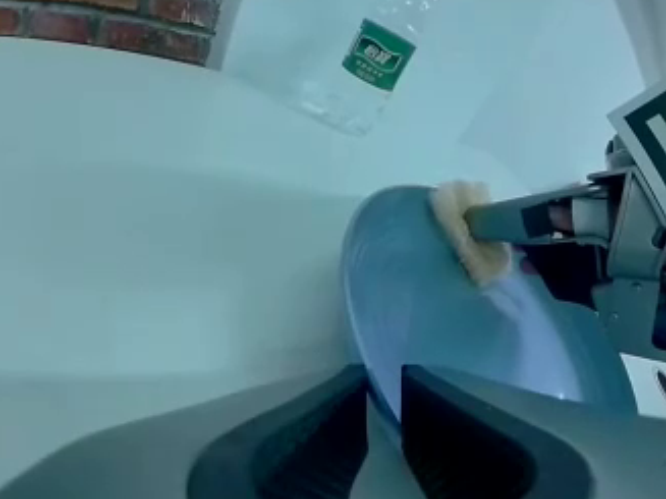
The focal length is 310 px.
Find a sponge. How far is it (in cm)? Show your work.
Location: (461, 233)
Edges: (453, 182), (492, 284)
Apparent span = sqrt((492 - 453)**2 + (284 - 182)**2) = 109 px
Physical span ~ 8.5 cm
Depth = focal length * physical span / apparent span = 310 * 8.5 / 109 = 24.2 cm
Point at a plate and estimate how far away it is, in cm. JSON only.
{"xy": [428, 300], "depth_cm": 18.9}
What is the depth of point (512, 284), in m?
0.23
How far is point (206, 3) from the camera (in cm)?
37.7
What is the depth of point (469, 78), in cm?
46.0
